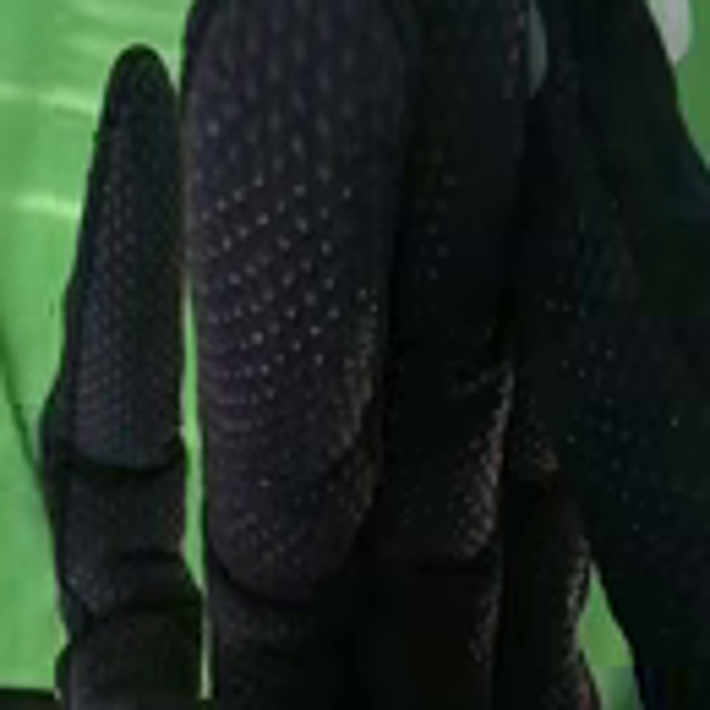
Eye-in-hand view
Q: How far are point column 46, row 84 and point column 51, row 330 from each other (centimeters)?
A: Around 25.5 cm.
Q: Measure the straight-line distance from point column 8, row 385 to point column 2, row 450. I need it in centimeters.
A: Around 8.1 cm.
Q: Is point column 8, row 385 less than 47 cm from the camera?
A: No.
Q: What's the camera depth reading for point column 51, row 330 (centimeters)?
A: Around 111.7 cm.
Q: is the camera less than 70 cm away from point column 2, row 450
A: No.
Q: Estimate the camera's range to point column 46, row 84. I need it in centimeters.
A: Around 101.6 cm.
